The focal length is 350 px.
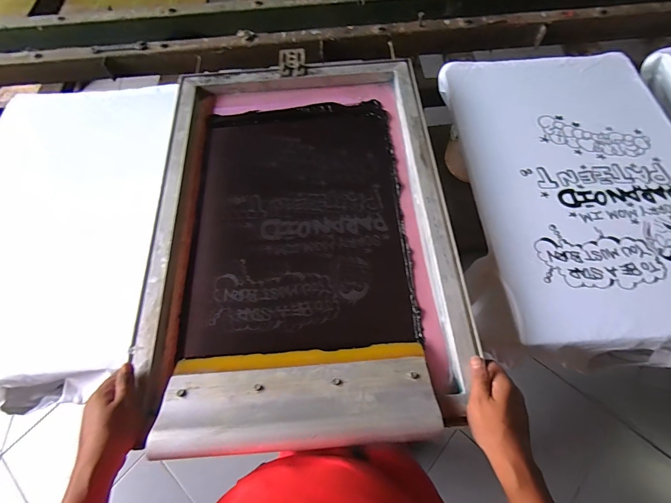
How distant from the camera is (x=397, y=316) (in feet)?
1.658

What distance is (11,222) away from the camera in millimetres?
711

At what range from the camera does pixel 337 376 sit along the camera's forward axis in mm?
441

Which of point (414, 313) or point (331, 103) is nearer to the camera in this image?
point (414, 313)

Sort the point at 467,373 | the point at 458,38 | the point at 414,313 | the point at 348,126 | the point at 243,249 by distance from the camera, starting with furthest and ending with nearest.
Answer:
the point at 458,38 > the point at 348,126 > the point at 243,249 > the point at 414,313 > the point at 467,373

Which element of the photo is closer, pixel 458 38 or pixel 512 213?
pixel 512 213

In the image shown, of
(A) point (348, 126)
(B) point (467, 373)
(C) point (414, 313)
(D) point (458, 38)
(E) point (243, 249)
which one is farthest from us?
(D) point (458, 38)

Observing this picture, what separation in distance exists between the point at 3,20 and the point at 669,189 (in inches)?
58.94

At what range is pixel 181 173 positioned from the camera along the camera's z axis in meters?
0.597

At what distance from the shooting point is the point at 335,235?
56.6cm

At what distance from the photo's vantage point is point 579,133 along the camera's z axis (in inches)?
26.49

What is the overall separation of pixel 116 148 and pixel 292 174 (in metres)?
0.508

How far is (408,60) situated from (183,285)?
59.8cm

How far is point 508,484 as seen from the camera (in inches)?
14.28

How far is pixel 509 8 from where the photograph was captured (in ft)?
2.761

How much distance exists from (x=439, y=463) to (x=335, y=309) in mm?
1051

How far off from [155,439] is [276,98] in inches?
24.40

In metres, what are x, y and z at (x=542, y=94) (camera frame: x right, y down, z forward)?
(0.420, -0.318, 0.713)

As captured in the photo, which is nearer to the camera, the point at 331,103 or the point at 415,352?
the point at 415,352

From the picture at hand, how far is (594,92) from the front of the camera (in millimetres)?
711

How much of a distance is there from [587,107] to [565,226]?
29.3cm

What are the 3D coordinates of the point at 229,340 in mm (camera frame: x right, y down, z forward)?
(-149, 124, 491)

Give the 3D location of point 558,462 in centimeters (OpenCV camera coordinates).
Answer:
(86.4, 82.0, 136.3)
